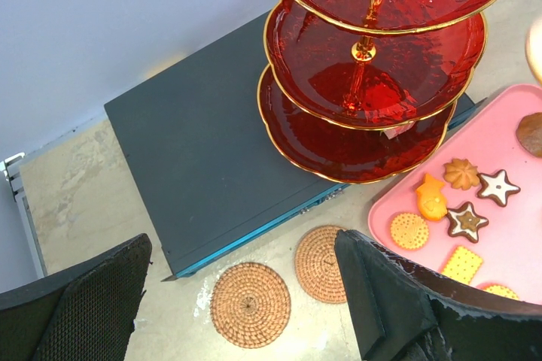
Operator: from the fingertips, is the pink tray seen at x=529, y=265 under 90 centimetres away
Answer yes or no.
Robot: yes
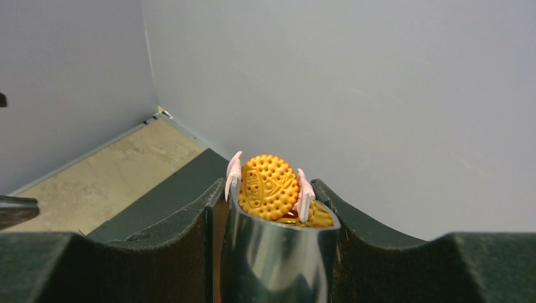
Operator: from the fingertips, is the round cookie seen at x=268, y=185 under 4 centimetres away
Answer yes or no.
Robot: yes
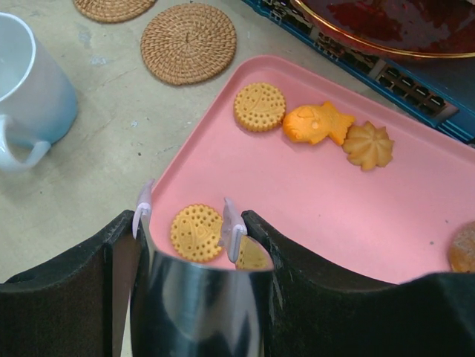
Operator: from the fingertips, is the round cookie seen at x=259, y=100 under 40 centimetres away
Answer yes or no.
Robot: yes
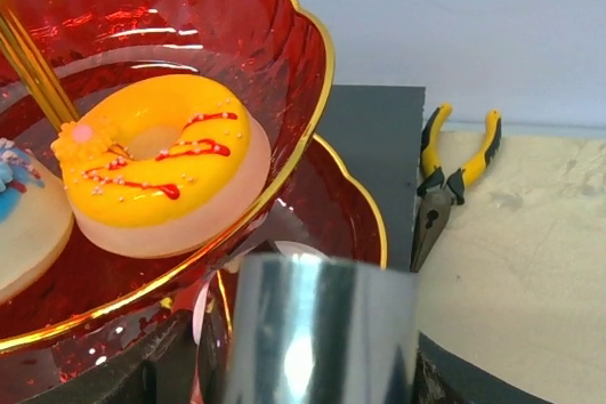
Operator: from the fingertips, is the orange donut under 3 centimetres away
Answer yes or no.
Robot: no
